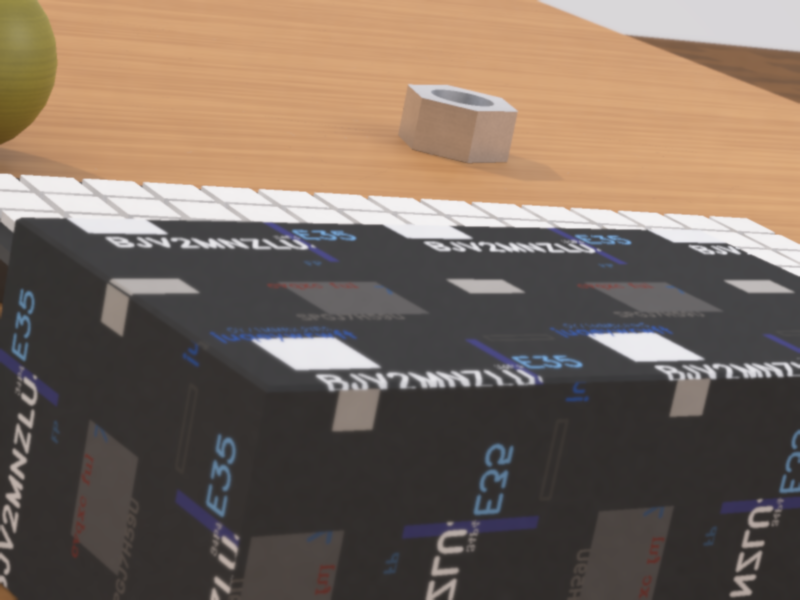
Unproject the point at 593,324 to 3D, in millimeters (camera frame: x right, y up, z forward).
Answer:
(36, -5, 435)

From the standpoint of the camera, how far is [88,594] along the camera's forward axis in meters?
0.409

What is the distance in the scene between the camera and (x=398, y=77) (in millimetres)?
1034

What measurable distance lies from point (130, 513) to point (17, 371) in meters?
0.048

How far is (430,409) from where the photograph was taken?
383 mm

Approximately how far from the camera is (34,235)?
1.396 ft

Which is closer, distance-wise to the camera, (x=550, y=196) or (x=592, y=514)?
(x=592, y=514)

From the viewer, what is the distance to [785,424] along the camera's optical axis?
43.4 centimetres

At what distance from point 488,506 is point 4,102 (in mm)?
368

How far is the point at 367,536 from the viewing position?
0.385 metres

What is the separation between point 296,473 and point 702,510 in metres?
0.092

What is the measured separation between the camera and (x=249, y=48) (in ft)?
3.386

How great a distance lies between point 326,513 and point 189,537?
0.023 m

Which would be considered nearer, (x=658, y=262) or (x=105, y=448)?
(x=105, y=448)

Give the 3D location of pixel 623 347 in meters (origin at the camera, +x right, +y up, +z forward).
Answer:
(0.040, -0.009, 0.424)

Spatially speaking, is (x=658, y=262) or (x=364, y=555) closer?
(x=364, y=555)

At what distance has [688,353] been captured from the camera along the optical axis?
429 mm

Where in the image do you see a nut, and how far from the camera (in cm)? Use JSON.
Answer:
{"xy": [457, 124], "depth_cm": 88.3}
